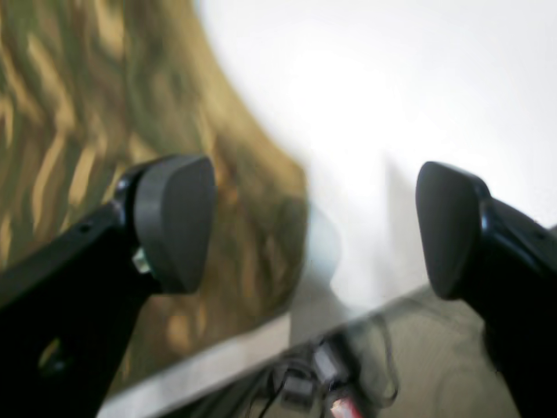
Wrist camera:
Prompt: What's the camera's distance to pixel (260, 124) (mm)? Roughly is fine.
Response: The image puts pixel (260, 124) at a depth of 181 mm.

Prompt: Which is at less depth: pixel (138, 36) or pixel (303, 256)?
Response: When pixel (138, 36) and pixel (303, 256) are compared by distance to the camera, the closer is pixel (303, 256).

Prompt: Work out how far pixel (340, 24) is from the camera's viewpoint. Answer in mm. Roughly is fine.
Response: Relative to the camera, pixel (340, 24) sits at a depth of 162 mm.

